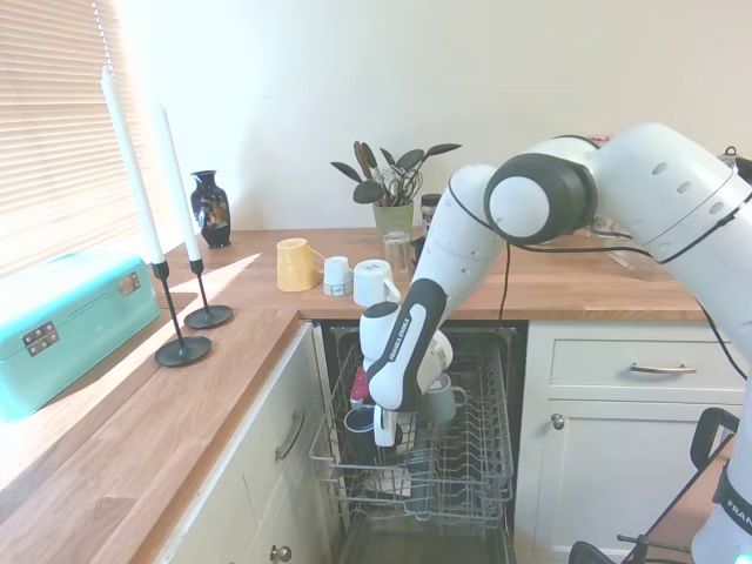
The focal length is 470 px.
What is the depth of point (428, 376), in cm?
77.1
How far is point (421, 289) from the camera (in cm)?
68.6
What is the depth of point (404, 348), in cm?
72.5
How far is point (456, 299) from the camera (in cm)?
68.5
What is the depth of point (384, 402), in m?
0.773
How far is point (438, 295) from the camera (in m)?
0.675
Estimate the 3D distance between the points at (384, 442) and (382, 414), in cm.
6.1
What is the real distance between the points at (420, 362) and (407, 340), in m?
0.041
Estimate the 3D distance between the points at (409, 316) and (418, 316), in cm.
1.6
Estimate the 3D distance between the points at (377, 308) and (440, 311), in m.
0.206
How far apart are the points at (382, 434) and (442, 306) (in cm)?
32.9
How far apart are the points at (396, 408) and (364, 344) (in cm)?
14.3
